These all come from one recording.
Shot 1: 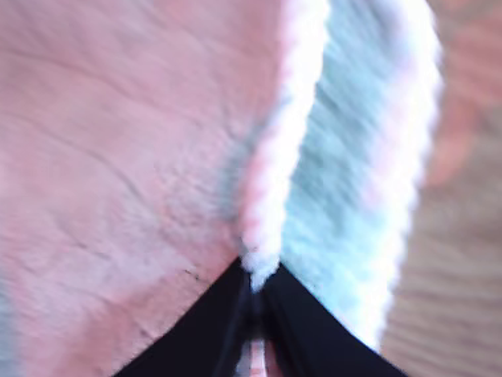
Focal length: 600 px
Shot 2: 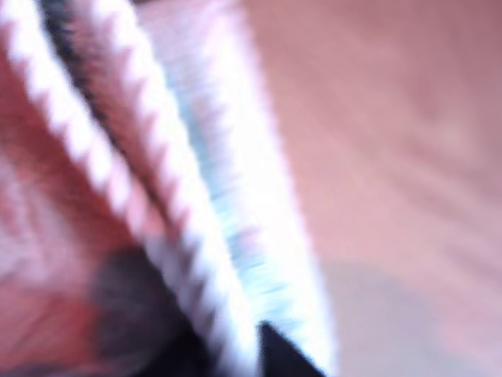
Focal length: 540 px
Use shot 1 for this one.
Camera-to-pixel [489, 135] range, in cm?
About 12.3 cm.
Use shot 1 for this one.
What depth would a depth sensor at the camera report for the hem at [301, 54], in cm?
About 14.2 cm.
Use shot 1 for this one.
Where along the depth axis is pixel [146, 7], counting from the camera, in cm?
About 16.5 cm.
